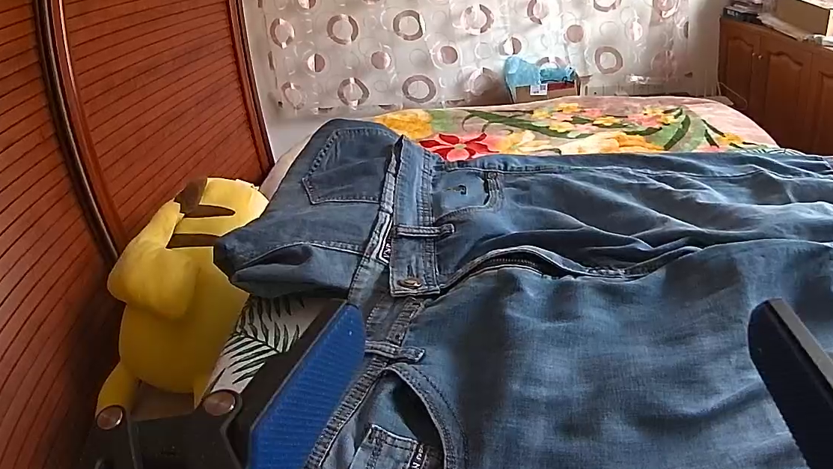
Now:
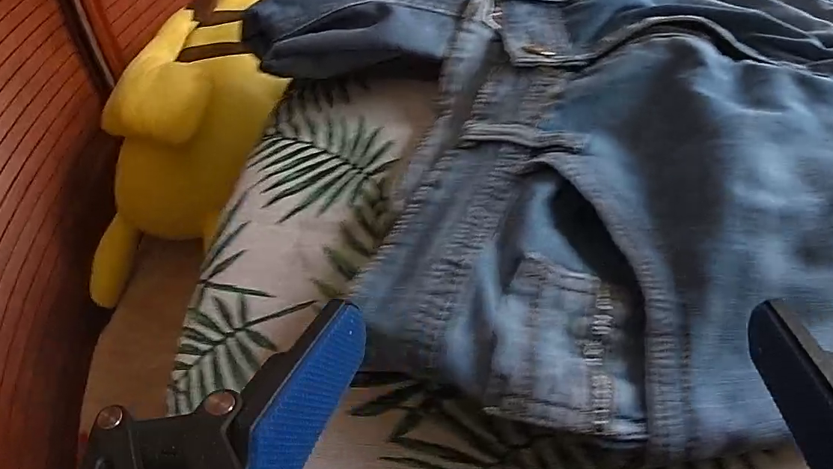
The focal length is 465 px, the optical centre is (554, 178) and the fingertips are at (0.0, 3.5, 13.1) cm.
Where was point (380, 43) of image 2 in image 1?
[305, 278]
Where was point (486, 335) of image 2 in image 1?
[343, 468]
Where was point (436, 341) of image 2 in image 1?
[318, 468]
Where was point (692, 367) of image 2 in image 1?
out of view
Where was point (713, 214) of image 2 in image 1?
[497, 404]
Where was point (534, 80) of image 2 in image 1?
[403, 307]
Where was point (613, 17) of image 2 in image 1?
[473, 247]
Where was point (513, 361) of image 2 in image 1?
out of view
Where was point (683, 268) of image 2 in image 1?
[471, 438]
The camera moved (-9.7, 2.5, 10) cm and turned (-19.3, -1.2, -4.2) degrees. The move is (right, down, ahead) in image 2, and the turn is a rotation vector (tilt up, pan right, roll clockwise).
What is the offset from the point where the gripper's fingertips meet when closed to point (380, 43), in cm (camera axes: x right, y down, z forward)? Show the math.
Same point in image 1: (305, 278)
Lens distortion: too large to triangulate
Depth ≈ 22.7 cm
Right of the camera ≈ -9.2 cm
Down from the camera ≈ -7.2 cm
From the fingertips = (right, down, depth) − fingertips = (-9.2, -7.2, 22.7) − (0.0, 3.5, 13.1) = (-9.2, -10.7, 9.6) cm
Between the fingers? no
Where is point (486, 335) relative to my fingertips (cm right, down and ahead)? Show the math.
Same point in image 1: (343, 468)
Lens distortion: too large to triangulate
Depth ≈ 14.1 cm
Right of the camera ≈ -2.1 cm
Down from the camera ≈ 5.0 cm
From the fingertips = (right, down, depth) − fingertips = (-2.1, 5.0, 14.1) − (0.0, 3.5, 13.1) = (-2.1, 1.5, 1.0) cm
Between the fingers? maybe
